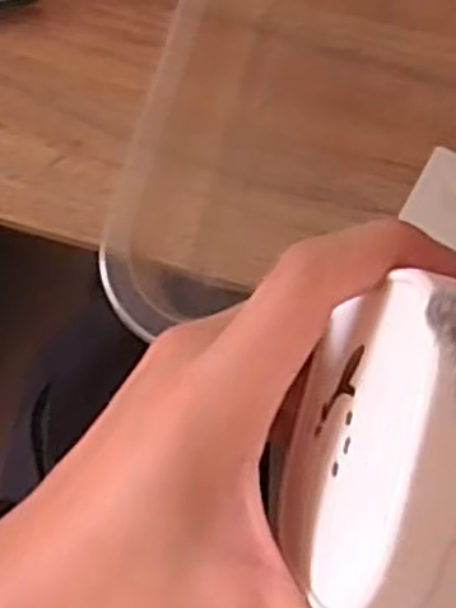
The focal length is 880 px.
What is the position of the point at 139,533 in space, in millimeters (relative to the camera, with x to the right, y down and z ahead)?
(-22, 55, 215)

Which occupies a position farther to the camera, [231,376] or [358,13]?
[358,13]

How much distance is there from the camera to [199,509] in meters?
0.211

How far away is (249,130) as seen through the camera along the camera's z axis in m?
0.387

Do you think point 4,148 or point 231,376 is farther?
point 4,148

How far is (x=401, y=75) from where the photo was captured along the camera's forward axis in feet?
1.255

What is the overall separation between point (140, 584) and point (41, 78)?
251 millimetres

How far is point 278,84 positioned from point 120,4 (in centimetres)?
8.3

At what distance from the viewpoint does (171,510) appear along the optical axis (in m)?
0.213

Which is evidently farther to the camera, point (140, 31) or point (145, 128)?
point (140, 31)

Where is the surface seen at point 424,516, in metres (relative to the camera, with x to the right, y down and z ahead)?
(0.037, 0.040, 0.171)

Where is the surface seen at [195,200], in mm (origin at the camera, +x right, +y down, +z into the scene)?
(-14, -45, 378)

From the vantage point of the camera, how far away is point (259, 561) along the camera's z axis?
0.208 metres

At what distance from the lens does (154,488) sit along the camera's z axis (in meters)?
0.215

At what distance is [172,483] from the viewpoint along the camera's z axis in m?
0.213

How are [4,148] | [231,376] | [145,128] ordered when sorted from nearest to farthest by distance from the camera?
[231,376]
[145,128]
[4,148]

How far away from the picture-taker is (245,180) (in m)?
0.382

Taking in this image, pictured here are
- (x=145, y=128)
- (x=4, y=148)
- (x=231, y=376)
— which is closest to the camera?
(x=231, y=376)

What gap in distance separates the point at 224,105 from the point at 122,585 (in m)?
0.236

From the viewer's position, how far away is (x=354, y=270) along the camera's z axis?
0.673 ft

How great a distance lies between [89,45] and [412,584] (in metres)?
0.296

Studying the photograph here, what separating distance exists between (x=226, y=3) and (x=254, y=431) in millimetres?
247
